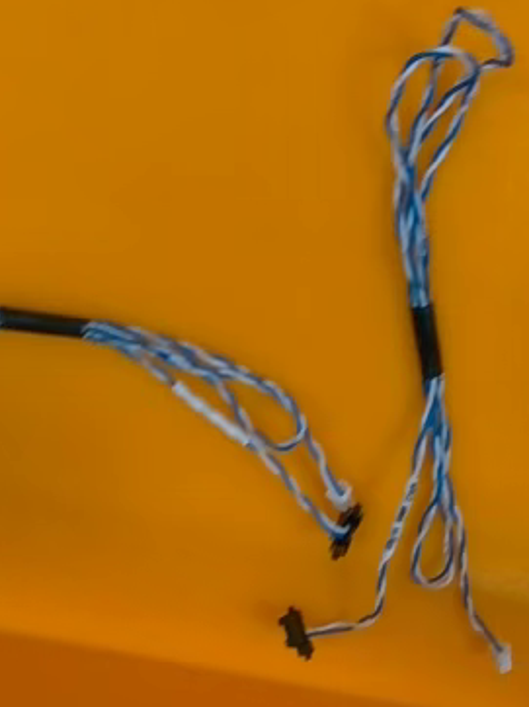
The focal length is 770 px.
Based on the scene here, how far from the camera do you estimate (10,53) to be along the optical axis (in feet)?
0.566

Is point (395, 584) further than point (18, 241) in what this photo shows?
Yes

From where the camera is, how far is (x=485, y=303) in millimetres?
190

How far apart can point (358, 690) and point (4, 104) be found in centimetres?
18.6

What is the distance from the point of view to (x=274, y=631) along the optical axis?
0.220m

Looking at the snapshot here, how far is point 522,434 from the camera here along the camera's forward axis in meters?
0.200

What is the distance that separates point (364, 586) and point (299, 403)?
60 mm

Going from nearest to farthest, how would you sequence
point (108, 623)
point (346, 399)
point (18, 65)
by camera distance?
point (18, 65) < point (346, 399) < point (108, 623)

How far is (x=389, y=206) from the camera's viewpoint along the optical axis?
182mm

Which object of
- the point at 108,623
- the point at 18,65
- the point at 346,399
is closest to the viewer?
the point at 18,65

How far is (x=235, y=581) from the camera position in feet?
0.703

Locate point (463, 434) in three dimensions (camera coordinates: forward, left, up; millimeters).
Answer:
(200, -53, -21)

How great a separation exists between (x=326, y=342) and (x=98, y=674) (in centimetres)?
11.5

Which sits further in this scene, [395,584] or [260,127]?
[395,584]

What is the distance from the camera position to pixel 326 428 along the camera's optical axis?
199 millimetres

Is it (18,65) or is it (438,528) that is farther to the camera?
(438,528)

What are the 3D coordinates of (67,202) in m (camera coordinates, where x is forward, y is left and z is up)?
(0.182, 0.045, 0.034)

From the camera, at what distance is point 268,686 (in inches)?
8.82

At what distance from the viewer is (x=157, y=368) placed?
0.628 ft

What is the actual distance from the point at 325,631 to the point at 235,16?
0.161 m

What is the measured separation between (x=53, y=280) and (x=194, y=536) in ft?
0.253

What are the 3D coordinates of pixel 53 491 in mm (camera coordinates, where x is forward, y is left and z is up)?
(205, 56, -37)

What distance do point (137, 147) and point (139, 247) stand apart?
0.073 ft
